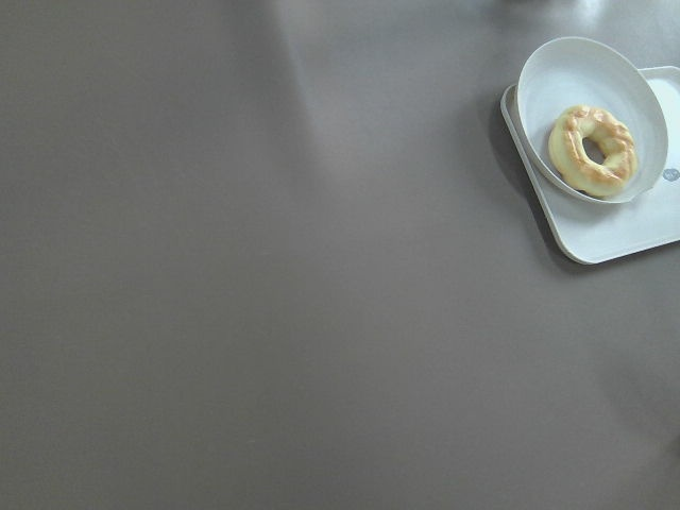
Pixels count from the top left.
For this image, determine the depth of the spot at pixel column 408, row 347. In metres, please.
0.440 m.
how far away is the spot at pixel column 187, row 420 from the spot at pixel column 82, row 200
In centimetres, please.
20.2 cm.
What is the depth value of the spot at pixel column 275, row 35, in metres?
0.517 m.
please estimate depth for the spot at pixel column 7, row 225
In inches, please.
15.5 in.
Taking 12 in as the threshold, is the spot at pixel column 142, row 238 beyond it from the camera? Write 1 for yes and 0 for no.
1
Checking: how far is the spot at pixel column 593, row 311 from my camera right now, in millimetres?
498 mm.
